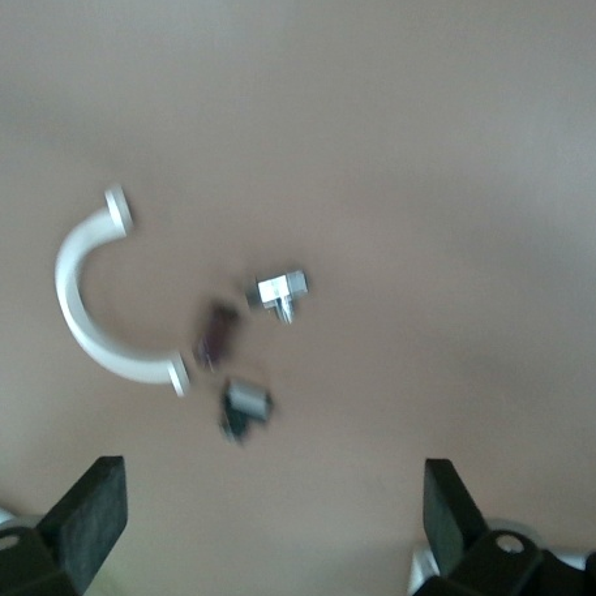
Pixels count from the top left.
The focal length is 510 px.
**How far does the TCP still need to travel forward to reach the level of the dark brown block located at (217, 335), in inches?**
Approximately 13 inches.

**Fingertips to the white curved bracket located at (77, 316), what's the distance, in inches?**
Approximately 15 inches.

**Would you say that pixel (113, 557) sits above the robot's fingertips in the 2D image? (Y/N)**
N.

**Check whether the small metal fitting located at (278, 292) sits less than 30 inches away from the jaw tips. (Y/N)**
Y.

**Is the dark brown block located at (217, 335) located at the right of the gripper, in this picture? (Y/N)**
N.

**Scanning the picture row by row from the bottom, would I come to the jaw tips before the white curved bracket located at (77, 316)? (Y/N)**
Y.

